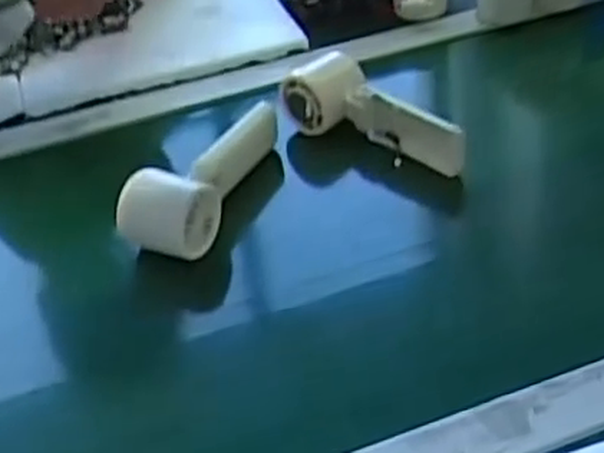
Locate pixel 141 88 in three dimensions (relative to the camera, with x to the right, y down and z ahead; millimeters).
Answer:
(-150, -129, 806)

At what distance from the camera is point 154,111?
79.9cm

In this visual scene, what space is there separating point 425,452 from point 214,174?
0.275 metres

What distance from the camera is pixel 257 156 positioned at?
700mm

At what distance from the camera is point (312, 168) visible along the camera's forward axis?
0.757 metres

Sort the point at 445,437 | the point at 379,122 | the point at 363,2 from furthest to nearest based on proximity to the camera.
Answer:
1. the point at 363,2
2. the point at 379,122
3. the point at 445,437

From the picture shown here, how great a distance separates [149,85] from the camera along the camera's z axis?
80.7cm

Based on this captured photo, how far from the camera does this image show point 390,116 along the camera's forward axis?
2.228ft

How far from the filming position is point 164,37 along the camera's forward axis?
2.791 feet

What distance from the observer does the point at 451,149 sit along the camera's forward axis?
0.650 m

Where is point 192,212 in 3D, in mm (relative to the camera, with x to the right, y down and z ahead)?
(-76, -10, 601)

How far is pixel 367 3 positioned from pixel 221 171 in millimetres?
332

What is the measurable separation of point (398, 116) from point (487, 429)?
28.3cm

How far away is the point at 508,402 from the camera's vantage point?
48.9 centimetres

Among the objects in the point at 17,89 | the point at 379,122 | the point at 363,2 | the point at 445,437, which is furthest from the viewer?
the point at 363,2

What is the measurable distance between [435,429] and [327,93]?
1.031ft

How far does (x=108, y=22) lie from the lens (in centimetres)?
89.0

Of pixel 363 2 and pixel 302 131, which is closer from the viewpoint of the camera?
pixel 302 131

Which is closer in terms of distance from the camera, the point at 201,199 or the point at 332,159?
the point at 201,199

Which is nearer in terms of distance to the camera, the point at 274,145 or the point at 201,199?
the point at 201,199

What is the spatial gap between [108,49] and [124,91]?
7.3 centimetres

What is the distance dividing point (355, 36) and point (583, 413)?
521 mm

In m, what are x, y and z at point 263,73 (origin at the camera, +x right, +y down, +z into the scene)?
(-0.037, -0.146, 0.821)
